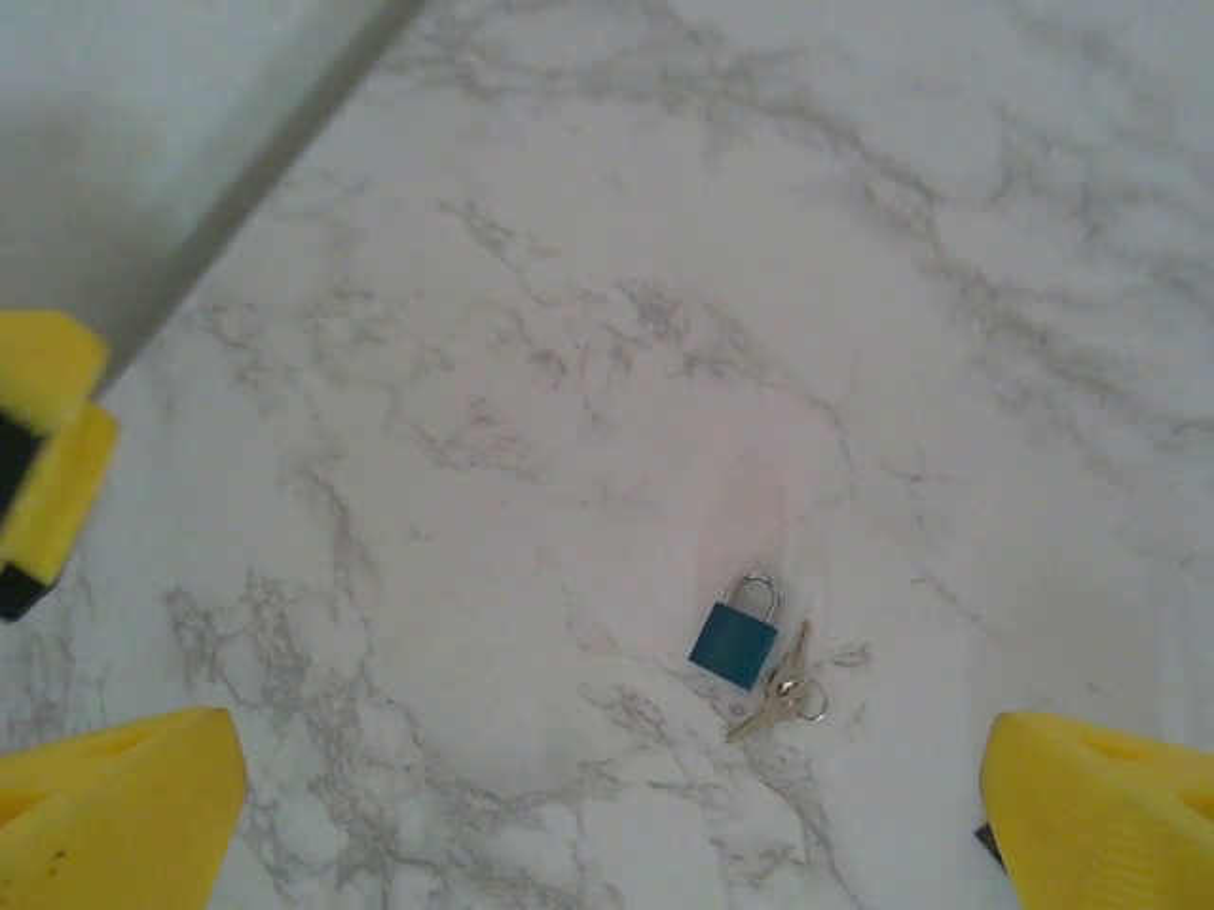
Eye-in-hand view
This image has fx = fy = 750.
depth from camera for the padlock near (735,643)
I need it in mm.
267
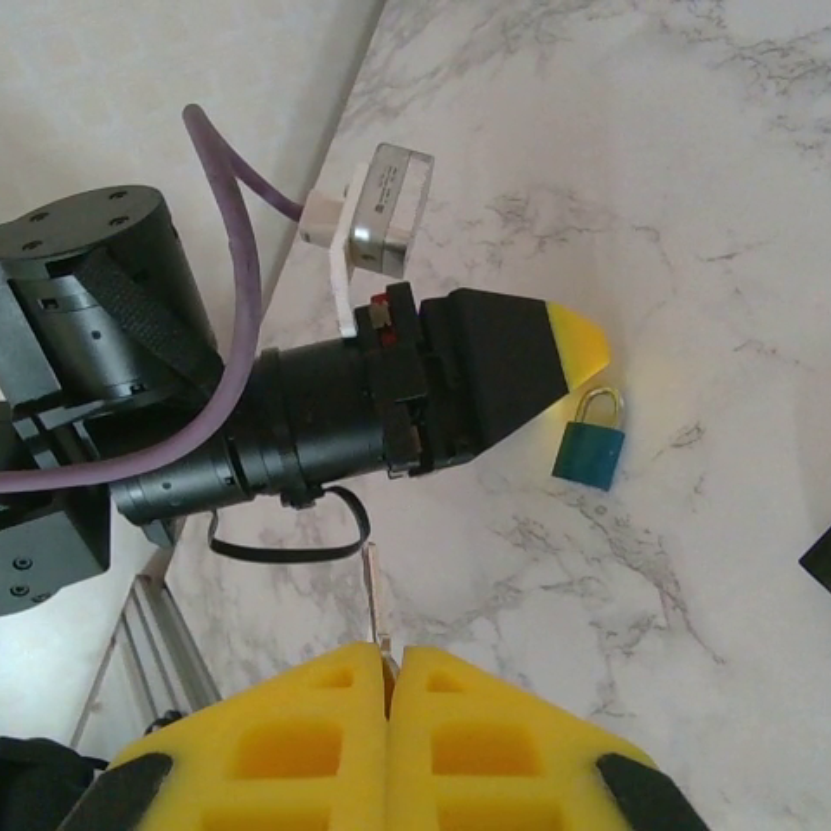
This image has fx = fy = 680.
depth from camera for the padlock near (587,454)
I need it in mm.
270
